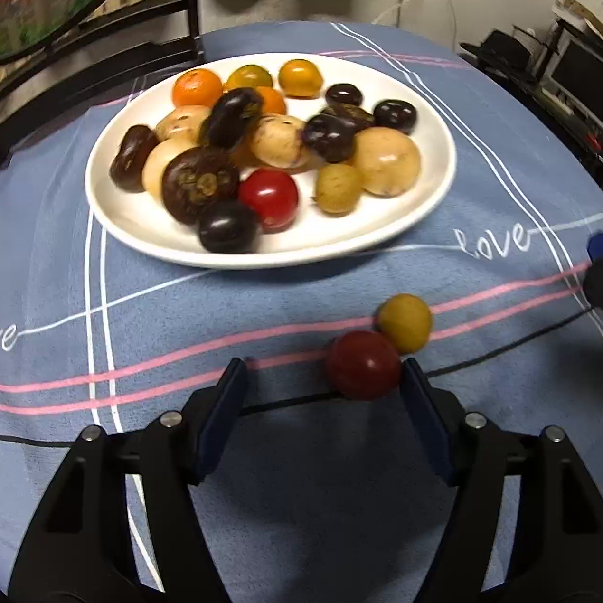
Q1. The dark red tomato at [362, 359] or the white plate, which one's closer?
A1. dark red tomato

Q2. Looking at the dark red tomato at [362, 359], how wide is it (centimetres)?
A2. 3.0

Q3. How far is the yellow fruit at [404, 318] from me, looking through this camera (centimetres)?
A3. 12.5

